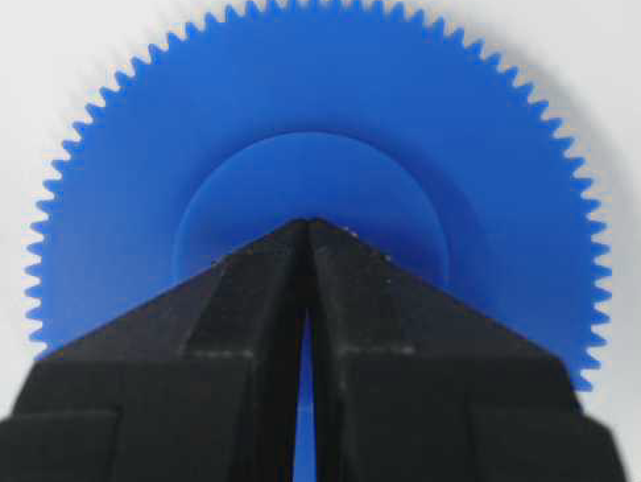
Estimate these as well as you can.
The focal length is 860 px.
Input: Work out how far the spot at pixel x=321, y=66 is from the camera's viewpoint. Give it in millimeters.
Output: 177 millimeters
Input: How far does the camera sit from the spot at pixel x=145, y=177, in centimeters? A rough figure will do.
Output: 18 centimeters
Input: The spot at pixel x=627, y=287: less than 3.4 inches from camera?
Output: no
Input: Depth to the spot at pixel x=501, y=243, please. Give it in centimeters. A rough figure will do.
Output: 18 centimeters
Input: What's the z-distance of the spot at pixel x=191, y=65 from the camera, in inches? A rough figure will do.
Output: 7 inches
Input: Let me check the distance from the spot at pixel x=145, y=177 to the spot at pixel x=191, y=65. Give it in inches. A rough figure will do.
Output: 1 inch
